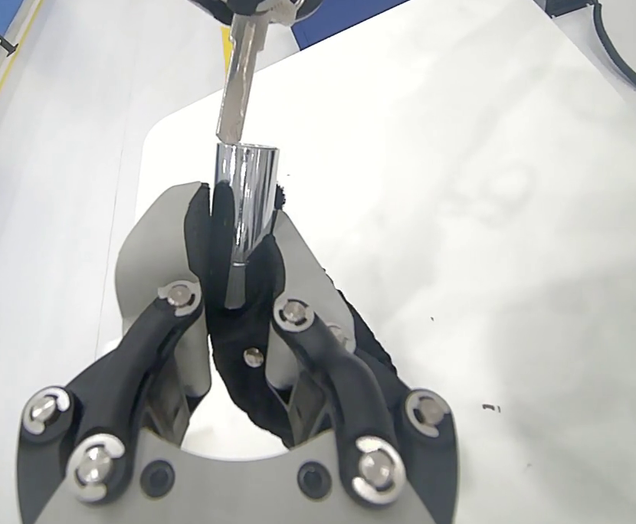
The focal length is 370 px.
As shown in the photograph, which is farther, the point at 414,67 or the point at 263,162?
the point at 414,67

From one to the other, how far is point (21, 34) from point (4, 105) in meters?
1.39

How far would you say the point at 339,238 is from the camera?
418 millimetres

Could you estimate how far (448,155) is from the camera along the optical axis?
1.362 ft

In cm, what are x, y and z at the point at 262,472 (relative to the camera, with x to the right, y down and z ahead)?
(-0.9, 3.6, 6.5)

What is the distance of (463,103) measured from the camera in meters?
0.43

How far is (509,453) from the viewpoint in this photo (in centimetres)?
30.7

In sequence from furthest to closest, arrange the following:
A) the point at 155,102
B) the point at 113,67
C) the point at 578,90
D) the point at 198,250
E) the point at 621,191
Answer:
the point at 113,67, the point at 155,102, the point at 578,90, the point at 621,191, the point at 198,250

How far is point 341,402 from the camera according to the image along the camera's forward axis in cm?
7.5

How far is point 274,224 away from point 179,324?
0.05 metres

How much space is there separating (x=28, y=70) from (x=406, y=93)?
12.022ft

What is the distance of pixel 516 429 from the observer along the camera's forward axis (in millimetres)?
312

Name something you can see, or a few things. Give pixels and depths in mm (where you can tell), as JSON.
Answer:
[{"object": "metal key", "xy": [239, 78], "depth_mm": 101}, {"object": "shiny silver cylinder lock", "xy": [247, 192], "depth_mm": 108}, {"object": "black cable", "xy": [634, 78]}]

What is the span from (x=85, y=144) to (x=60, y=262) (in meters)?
0.74

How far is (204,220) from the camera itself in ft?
0.36

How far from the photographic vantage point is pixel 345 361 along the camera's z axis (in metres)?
0.08

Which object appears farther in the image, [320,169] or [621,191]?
[320,169]

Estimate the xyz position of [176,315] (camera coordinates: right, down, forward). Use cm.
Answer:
(-3.1, 1.2, 7.8)
